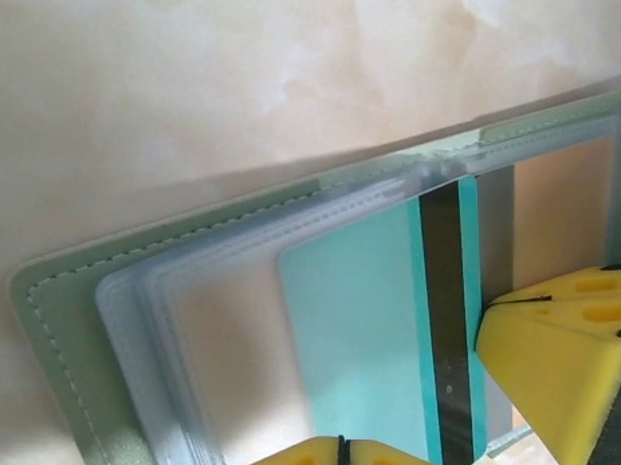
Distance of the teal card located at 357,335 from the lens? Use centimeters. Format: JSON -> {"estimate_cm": 12.2}
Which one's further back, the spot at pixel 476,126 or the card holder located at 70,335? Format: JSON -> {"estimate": "spot at pixel 476,126"}
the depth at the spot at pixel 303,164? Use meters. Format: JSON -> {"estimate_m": 0.107}
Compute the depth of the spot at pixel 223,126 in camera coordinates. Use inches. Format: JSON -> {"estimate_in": 3.9}
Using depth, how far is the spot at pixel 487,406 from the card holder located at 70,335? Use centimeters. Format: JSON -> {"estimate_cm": 11.6}
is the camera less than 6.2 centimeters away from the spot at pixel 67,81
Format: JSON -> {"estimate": false}
